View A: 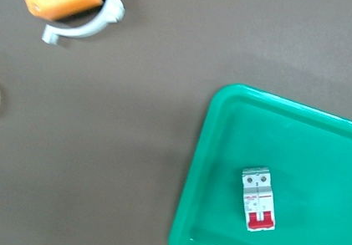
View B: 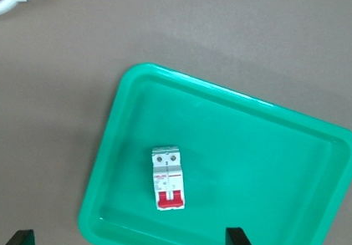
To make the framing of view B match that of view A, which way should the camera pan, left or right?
left

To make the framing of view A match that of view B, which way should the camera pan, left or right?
right

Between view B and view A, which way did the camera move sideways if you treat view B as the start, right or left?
left

